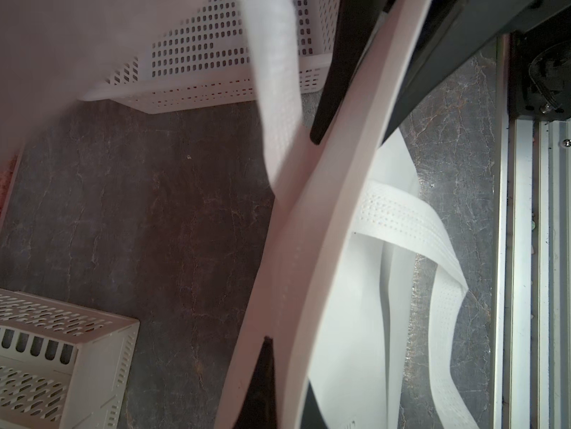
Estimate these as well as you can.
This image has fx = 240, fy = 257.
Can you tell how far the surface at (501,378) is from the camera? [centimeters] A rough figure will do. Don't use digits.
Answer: Thirty centimetres.
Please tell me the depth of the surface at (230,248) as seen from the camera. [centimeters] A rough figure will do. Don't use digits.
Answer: Thirty-three centimetres.
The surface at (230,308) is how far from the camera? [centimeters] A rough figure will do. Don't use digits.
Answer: Thirty-two centimetres.
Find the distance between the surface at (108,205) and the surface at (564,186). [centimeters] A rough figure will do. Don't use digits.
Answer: Sixty-three centimetres.
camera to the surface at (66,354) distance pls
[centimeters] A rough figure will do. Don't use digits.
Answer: Thirty-three centimetres.
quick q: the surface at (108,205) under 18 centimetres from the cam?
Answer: No.
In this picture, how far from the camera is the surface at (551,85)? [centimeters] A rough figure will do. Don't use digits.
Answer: Thirty-two centimetres.
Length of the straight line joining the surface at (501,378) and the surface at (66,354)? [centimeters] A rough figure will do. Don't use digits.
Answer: Fifty-six centimetres.
